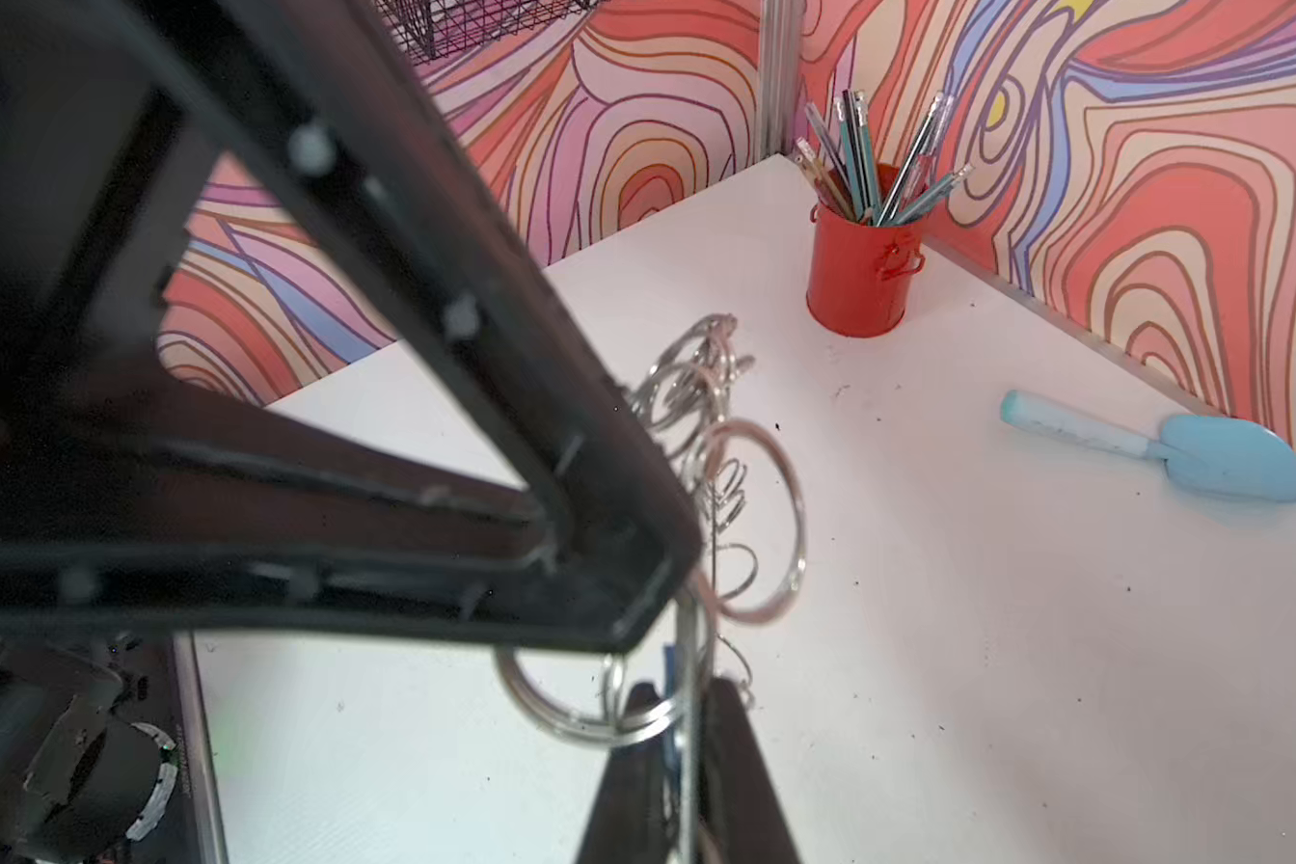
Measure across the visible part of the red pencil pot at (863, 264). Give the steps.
Actual size ≈ 8.6 cm
Edges: (811, 265), (909, 285)
Size in pixels = sqrt((909 - 811)^2 + (285 - 265)^2) = 100 px
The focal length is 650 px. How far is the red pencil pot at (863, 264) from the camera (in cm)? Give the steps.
Depth = focal length * actual size / size in pixels = 650 * 8.6 / 100 = 55.9 cm
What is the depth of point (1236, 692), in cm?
38.5
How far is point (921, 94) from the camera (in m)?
0.661
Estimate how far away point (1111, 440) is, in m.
0.490
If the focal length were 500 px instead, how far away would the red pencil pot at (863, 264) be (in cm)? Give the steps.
Depth = focal length * actual size / size in pixels = 500 * 8.6 / 100 = 43.0 cm
